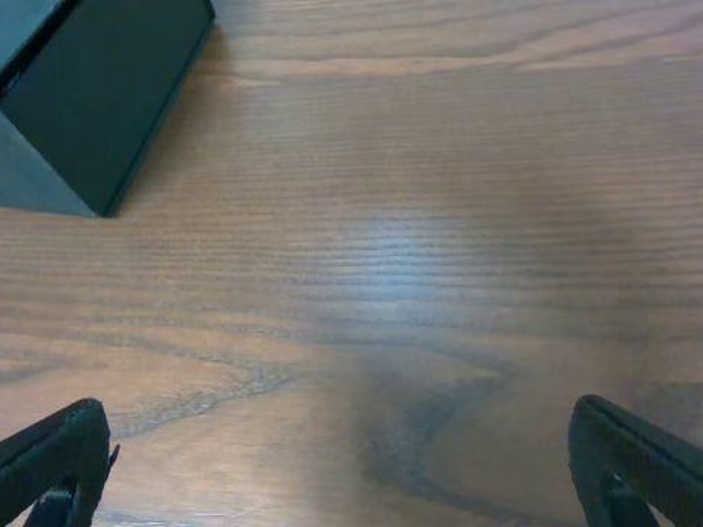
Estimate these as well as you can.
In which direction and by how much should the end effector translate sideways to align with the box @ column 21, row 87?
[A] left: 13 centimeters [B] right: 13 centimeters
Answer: [A] left: 13 centimeters
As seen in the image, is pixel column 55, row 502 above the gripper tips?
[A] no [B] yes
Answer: [A] no
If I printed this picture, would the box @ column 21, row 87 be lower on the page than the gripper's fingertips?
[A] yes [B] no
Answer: [B] no
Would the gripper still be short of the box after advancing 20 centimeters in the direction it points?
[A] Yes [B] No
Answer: [B] No
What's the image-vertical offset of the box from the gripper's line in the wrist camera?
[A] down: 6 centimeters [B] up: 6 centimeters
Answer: [B] up: 6 centimeters
